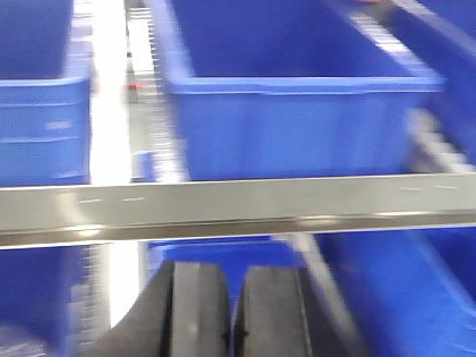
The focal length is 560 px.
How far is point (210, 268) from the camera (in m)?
0.114
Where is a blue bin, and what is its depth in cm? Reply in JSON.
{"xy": [288, 86], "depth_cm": 70.5}
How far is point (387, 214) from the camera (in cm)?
81.3
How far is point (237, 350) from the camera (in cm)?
9.4
